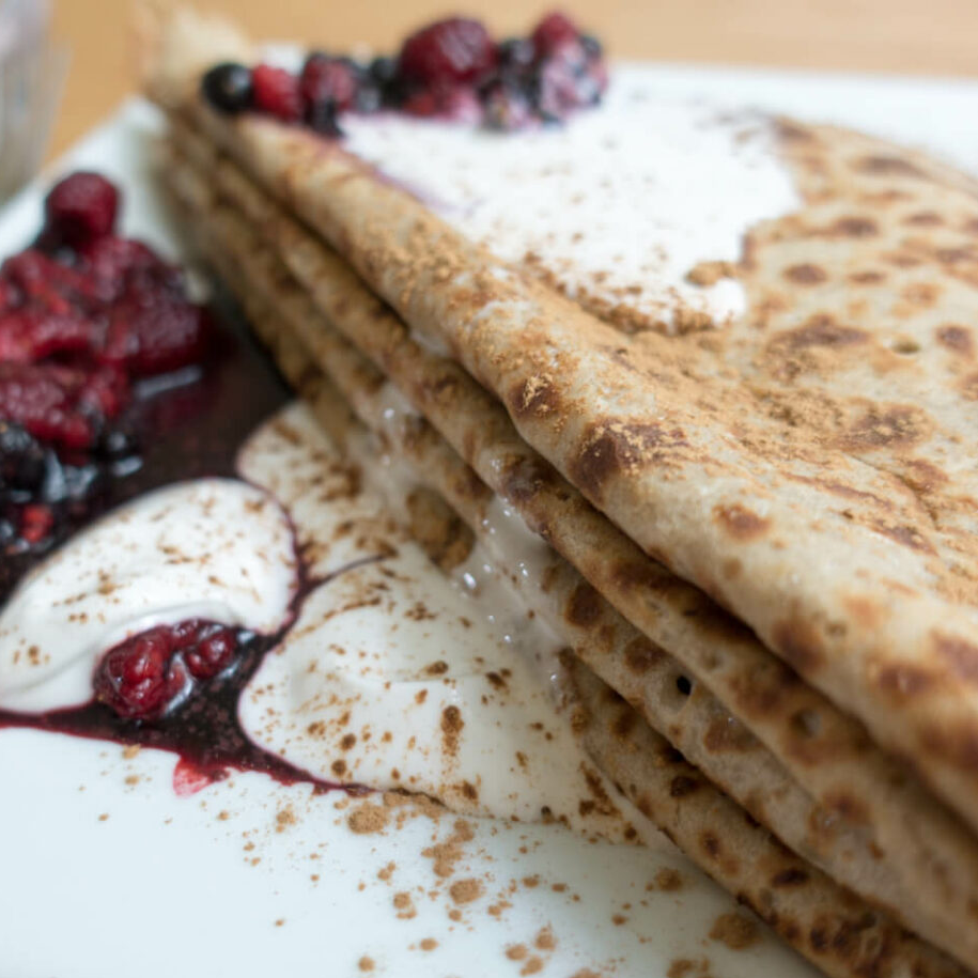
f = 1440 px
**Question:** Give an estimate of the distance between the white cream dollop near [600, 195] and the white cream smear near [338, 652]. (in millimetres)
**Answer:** 82

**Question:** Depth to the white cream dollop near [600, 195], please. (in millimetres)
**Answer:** 214

